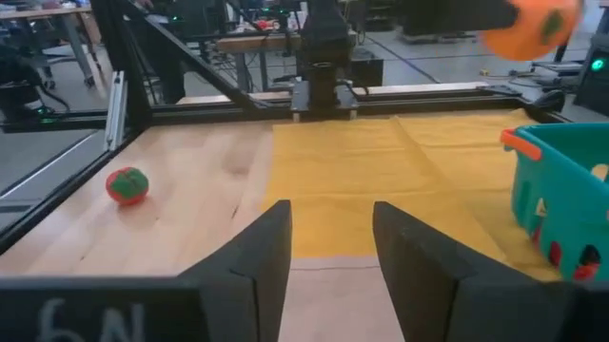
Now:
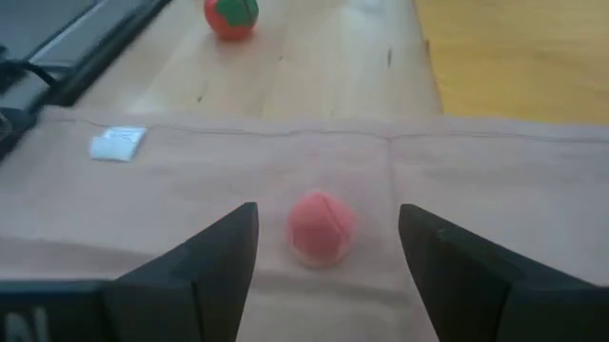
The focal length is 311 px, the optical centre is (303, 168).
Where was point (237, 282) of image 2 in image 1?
on the gripper
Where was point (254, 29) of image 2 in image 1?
[147, 196]
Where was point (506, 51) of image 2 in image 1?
[316, 201]
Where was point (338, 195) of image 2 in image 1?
hidden
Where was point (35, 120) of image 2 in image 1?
out of view
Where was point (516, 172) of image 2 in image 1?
hidden
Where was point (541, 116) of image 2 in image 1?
[317, 250]
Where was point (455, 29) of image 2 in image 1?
[289, 186]
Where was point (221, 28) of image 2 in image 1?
[117, 199]
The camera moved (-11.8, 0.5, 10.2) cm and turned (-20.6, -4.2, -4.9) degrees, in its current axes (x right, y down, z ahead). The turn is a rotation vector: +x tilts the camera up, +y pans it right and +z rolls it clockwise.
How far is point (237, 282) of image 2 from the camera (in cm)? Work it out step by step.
In image 1: it moves with the camera, so can't triangulate
Depth ~ 8.0 cm
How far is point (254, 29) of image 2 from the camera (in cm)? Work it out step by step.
In image 1: (147, 196)
Lens distortion: small
Without the rotation = (147, 196) rotated by (20.6, 4.2, 4.9) degrees = (172, 70)
Shift in x = 172 - 254 = -82 px
Pixels from centre = 172 - 303 = -131 px
Depth = (focal length * move right - pixels from centre * move ahead) / shift = (311 * (-11.8) - (-131) * 10.2) / (-82) = (-3669.8 - (-1336.2)) / (-82) = -2333.6 / (-82) = 28.5 cm
